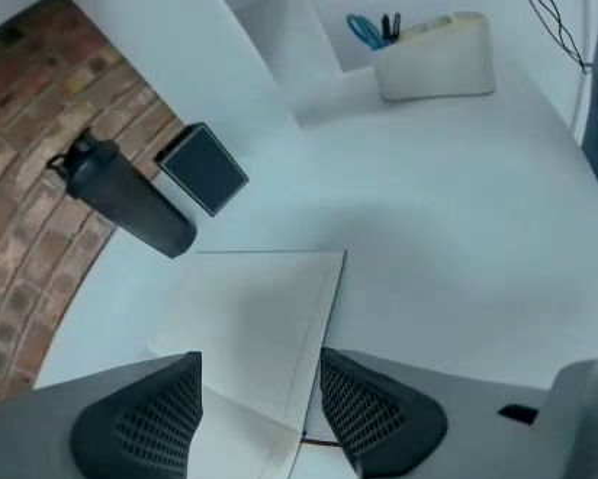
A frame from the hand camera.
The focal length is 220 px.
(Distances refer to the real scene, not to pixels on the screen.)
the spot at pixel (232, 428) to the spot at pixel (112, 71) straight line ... 61.6 centimeters.
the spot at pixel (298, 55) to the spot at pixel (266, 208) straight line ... 41.7 centimeters.
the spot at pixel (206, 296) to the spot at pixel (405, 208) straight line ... 23.7 centimeters.
